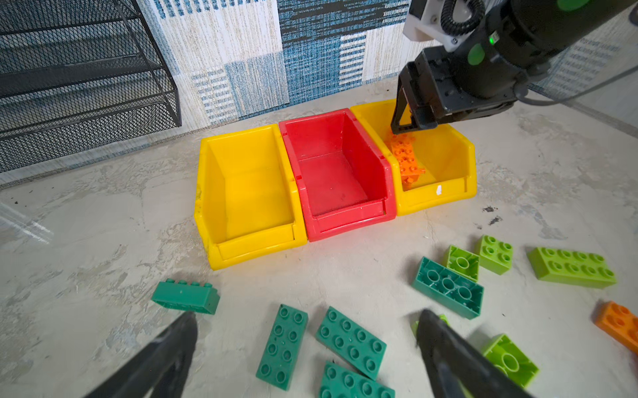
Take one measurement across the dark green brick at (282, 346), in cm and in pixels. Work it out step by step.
Actual span: about 3.2 cm
Edge pixels: (267, 341), (298, 352)
Span in pixels = sqrt((298 - 267)^2 + (352 - 341)^2) = 33 px
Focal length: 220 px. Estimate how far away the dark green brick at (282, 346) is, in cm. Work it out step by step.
Distance from the camera = focal length * actual span / span in pixels = 220 * 3.2 / 33 = 21.3 cm
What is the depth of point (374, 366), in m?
0.206
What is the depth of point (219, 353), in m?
0.237
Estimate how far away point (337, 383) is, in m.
0.200
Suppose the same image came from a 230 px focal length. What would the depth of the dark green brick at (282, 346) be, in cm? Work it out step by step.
Distance from the camera = focal length * actual span / span in pixels = 230 * 3.2 / 33 = 22.3 cm
